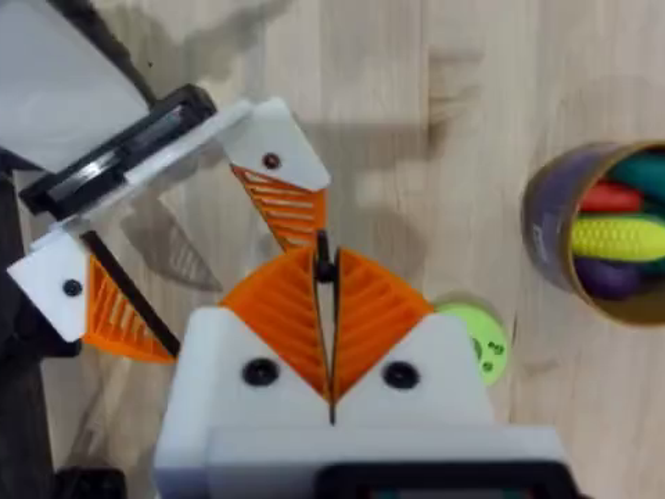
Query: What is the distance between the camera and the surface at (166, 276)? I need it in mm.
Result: Roughly 459 mm.
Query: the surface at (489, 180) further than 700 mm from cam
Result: No.
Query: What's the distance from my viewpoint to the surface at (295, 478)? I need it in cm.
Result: Roughly 10.4 cm.
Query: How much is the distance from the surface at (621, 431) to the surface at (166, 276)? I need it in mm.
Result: Roughly 475 mm.
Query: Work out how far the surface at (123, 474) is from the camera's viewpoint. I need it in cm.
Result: Roughly 50.0 cm.
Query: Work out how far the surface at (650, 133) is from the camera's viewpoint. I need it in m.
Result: Roughly 0.455 m.
